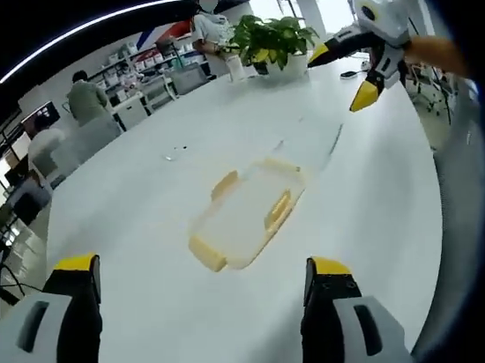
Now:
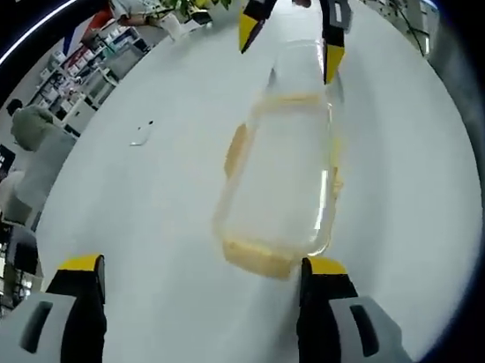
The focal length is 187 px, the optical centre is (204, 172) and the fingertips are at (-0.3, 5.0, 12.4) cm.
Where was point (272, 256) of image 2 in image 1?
[223, 259]
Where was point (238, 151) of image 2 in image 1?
[227, 187]
